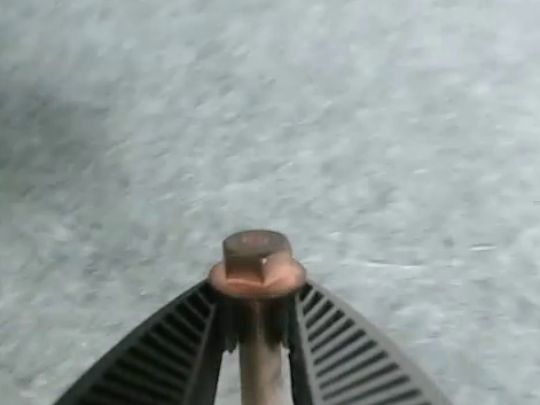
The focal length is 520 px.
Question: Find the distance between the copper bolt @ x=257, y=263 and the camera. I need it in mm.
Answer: about 115 millimetres

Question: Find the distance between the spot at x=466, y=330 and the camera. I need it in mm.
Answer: about 261 millimetres

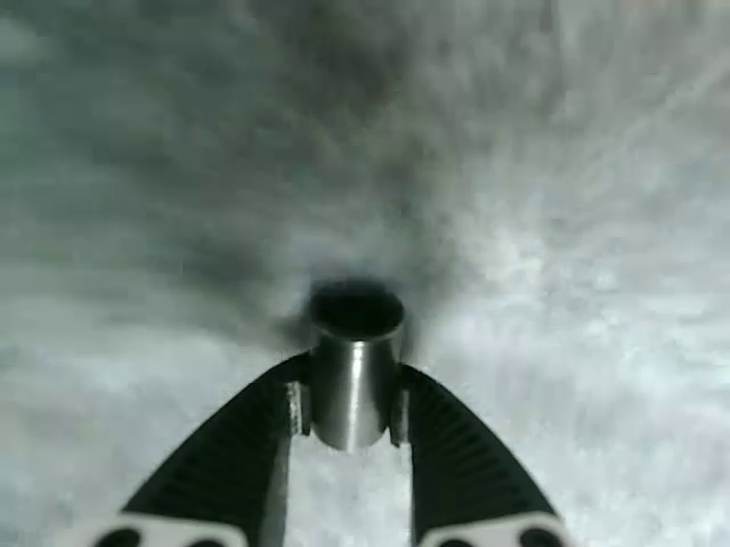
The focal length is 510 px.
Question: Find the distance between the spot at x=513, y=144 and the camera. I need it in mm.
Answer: about 110 millimetres

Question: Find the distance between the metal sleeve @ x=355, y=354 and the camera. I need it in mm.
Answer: about 107 millimetres

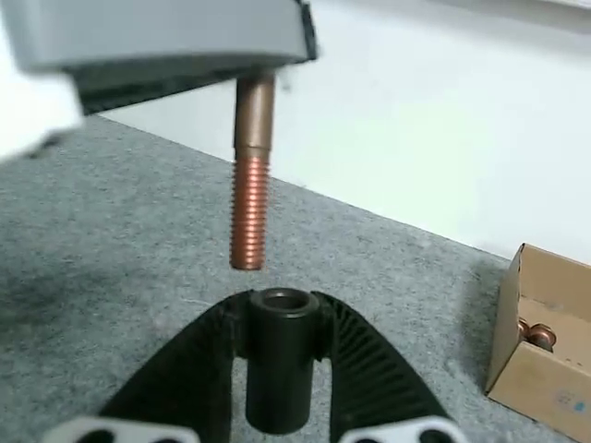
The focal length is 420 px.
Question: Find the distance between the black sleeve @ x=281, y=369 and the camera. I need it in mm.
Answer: about 111 millimetres

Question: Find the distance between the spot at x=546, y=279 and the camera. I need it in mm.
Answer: about 374 millimetres

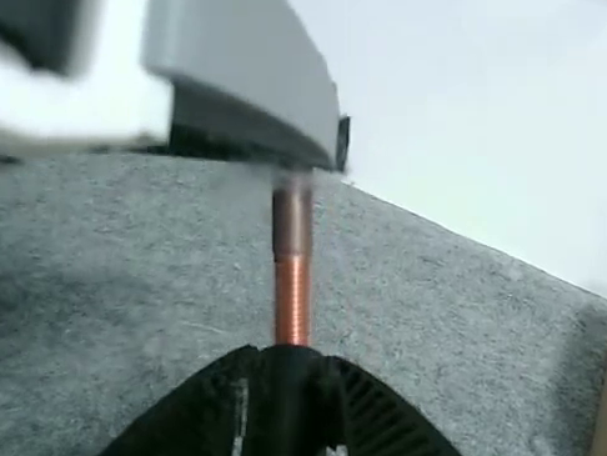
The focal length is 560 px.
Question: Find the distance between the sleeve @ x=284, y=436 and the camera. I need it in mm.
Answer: about 108 millimetres

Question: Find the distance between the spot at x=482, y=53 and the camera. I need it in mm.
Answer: about 419 millimetres

